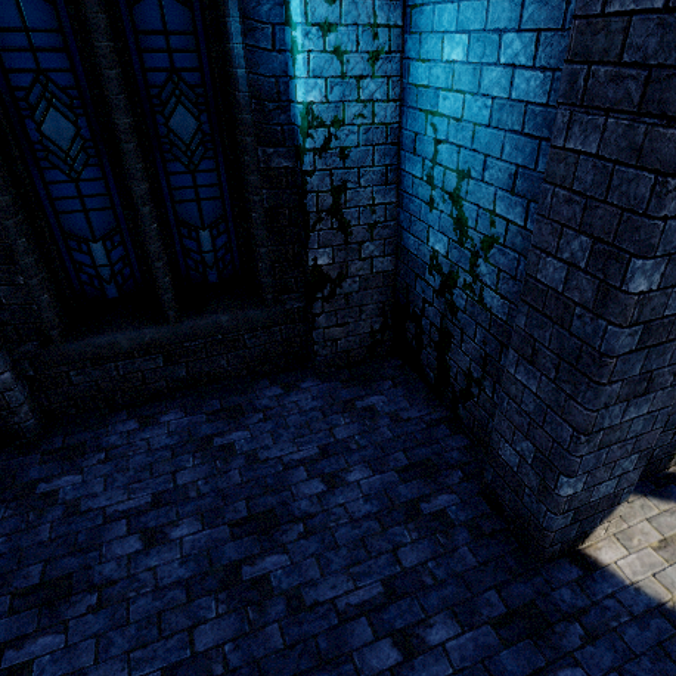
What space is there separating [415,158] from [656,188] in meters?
2.86

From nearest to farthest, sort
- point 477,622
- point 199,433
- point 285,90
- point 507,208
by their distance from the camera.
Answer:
point 477,622, point 507,208, point 285,90, point 199,433

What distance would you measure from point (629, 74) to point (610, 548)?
10.7 ft

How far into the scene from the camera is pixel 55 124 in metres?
4.24

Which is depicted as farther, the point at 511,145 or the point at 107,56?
the point at 107,56

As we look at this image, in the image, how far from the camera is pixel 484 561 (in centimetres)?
345

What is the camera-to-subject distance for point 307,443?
4629 mm

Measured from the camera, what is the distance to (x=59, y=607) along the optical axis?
3356mm

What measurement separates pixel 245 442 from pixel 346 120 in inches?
124

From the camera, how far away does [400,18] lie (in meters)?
4.10

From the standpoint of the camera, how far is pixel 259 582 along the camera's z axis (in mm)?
3422

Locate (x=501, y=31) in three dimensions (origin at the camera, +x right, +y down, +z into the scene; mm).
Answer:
(1108, -2050, 3182)

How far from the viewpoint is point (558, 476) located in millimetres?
2988

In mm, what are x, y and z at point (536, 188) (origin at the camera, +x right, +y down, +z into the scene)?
(1344, -1003, 3123)

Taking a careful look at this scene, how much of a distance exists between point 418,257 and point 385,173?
89 cm

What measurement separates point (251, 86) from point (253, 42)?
1.06ft

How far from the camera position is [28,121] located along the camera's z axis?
4178mm

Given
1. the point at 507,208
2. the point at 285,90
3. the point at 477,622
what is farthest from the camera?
the point at 285,90

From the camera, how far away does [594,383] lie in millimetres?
2557

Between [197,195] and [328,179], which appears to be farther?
[197,195]

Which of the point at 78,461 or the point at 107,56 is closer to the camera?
the point at 107,56

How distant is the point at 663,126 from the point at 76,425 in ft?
17.6

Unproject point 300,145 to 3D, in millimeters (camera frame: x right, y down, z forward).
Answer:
(-318, -1725, 4369)
